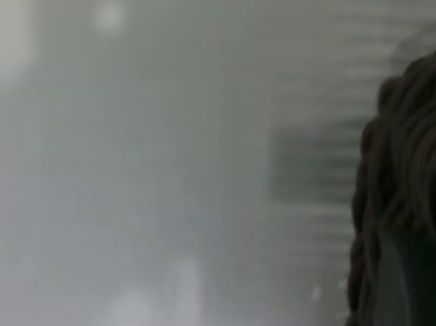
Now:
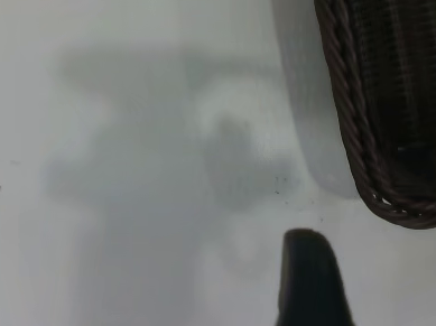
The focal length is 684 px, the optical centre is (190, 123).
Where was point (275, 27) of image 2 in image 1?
[235, 94]
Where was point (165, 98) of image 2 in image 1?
out of view
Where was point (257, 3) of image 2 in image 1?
[209, 31]
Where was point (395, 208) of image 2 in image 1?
out of view
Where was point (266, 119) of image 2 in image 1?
[165, 285]
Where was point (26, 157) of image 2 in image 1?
out of view
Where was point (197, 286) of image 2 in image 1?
out of view
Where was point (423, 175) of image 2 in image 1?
out of view
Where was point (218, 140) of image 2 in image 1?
[46, 315]
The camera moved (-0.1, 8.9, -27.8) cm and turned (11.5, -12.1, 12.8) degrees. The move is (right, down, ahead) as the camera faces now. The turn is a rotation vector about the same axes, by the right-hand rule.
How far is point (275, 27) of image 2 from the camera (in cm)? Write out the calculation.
In image 1: (235, 94)
Lens distortion: small
Without the rotation = (235, 94) rotated by (-11.5, 12.1, -12.8) degrees = (393, 207)
Parallax in y = 207 − 27 = 180 px
Pixels from centre = 207 − 123 = 84 px
Depth = (focal length × move down − pixels from centre × move ahead) ÷ parallax = (684 × 8.9 − 84 × (-27.8)) ÷ 180 = (6087.6 − (-2335.2)) ÷ 180 = 8422.8 ÷ 180 = 46.8 cm
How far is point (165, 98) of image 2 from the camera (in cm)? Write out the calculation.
In image 1: out of view, so can't triangulate
Estimated depth ≈ 46.8 cm
